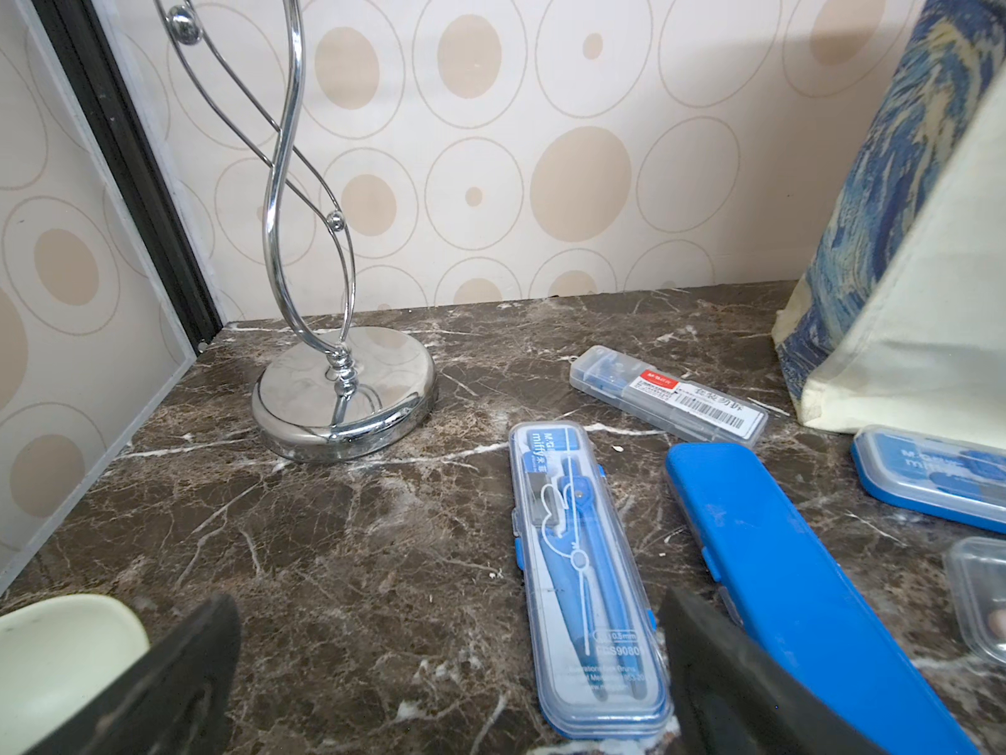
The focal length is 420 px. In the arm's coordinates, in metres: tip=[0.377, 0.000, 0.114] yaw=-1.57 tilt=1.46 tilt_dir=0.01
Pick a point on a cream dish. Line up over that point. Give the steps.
Cream dish: pixel (14, 667)
Going straight down, the gripper lands: below the picture
Error right in the picture: about -0.166 m
Error up in the picture: about 0.024 m
Picture right, in the arm's axes = (cos(yaw), sin(yaw)) = (cos(-1.57), sin(-1.57)) = (0.001, -1.000)
Picture up, in the arm's axes = (-sin(yaw), cos(yaw)) = (1.000, 0.001)
Move = error right * picture right + error up * picture up = -0.166 * (0.001, -1.000) + 0.024 * (1.000, 0.001) = (0.024, 0.166) m
New position = tip + move = (0.377, 0.000) + (0.024, 0.166) = (0.401, 0.166) m
Length of the move = sqrt(0.024^2 + 0.166^2) = 0.168 m
Already lined up (within 0.02 m)? 0.168 >= 0.02, so no
